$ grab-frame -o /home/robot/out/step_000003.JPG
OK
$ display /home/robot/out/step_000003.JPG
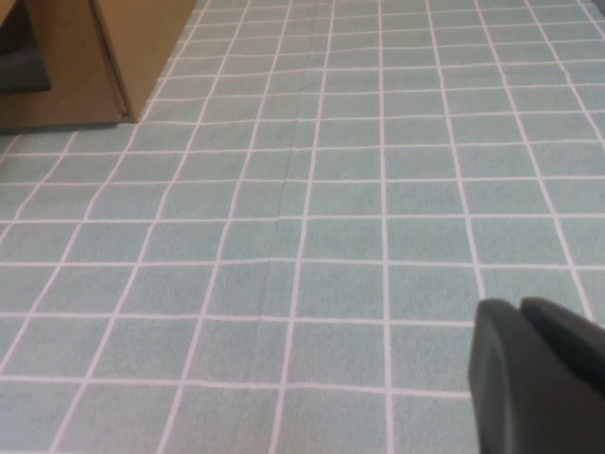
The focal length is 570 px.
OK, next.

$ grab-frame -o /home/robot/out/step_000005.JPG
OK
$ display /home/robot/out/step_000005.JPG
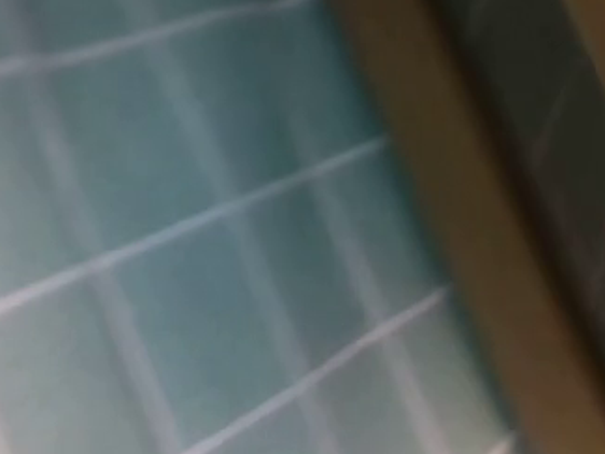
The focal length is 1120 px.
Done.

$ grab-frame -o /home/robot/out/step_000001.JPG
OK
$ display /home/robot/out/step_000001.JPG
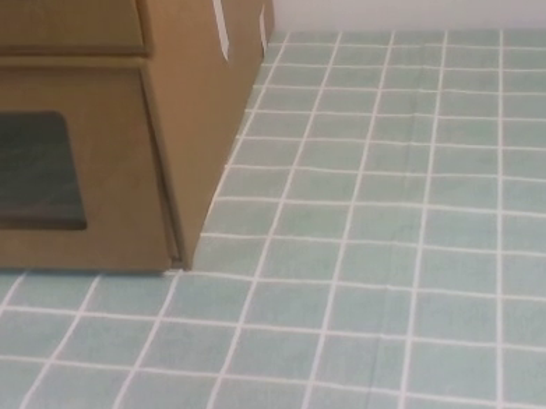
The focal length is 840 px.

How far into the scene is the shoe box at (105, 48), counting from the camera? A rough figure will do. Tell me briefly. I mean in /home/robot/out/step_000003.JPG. It's about 0.42 m away.
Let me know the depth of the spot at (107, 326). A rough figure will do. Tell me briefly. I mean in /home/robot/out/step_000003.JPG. About 0.30 m from the camera.
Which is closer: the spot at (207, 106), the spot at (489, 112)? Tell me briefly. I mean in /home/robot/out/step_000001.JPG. That would be the spot at (207, 106).
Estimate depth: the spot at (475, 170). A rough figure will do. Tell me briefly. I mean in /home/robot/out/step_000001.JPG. Maybe 0.59 m.
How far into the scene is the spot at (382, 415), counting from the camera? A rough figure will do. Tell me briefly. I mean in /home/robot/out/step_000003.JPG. 0.25 m.
